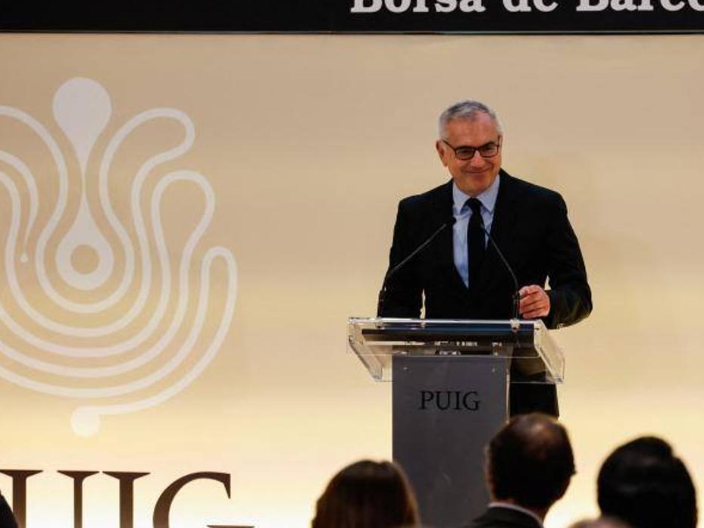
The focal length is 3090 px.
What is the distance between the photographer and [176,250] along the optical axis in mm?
12840

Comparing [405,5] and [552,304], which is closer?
[552,304]

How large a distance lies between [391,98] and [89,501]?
207 cm

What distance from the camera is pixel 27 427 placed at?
42.2 ft

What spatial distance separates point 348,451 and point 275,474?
316 millimetres

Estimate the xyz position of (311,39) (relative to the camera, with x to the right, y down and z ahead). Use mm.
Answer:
(-165, -923, 12713)

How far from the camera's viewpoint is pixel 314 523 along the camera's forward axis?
657 cm

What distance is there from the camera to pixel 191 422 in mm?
12705

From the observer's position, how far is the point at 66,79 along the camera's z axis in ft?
42.3

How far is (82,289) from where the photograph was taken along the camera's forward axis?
42.4ft

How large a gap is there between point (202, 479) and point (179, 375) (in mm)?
447

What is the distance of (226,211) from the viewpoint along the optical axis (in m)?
12.8

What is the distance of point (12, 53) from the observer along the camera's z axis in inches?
509

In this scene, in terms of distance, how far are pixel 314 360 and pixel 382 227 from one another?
2.01 ft

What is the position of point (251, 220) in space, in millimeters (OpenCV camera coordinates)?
(-414, -179, 12772)

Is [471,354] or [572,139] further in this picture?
[572,139]

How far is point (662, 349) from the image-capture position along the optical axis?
12421mm

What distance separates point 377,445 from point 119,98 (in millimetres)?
1799

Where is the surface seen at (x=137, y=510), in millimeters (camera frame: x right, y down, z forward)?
(-881, 1014, 12672)

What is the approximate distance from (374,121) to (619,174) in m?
1.03
